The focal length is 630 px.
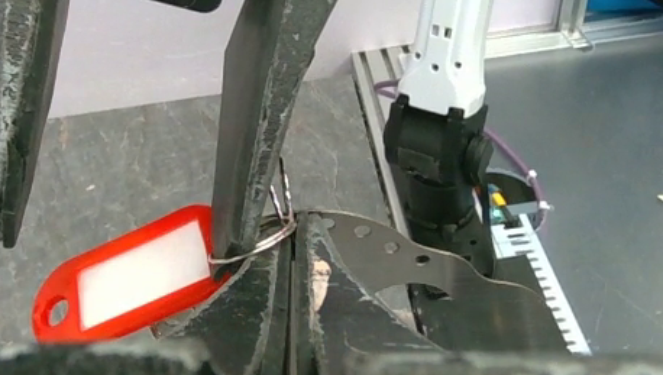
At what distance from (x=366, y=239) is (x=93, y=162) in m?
0.650

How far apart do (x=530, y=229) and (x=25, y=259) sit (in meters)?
0.512

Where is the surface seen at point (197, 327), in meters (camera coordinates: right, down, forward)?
(-0.018, 0.019, 0.086)

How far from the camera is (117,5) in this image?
76.0 cm

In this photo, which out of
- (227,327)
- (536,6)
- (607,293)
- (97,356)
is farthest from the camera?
(536,6)

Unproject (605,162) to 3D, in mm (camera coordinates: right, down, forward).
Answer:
(288, -27, 672)

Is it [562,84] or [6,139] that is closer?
[6,139]

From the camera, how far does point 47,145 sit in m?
0.772

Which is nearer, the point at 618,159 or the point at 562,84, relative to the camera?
the point at 618,159

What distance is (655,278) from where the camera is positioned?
56.7cm

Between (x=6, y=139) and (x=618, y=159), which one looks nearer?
(x=6, y=139)

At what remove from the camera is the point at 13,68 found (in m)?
0.098

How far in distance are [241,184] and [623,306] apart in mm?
519

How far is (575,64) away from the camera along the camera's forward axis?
799mm

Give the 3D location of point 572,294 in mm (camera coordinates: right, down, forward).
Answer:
(210, 93, 562)

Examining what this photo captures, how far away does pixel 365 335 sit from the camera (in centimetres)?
8.2

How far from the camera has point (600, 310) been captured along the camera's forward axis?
54.8 cm

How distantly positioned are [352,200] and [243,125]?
553 millimetres

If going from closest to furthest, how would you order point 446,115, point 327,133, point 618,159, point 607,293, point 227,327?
1. point 227,327
2. point 446,115
3. point 607,293
4. point 618,159
5. point 327,133

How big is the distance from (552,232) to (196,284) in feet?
1.752

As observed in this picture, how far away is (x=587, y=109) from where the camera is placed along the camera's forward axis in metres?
0.736

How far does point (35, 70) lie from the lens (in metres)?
0.099

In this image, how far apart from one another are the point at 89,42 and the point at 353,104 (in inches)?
13.95
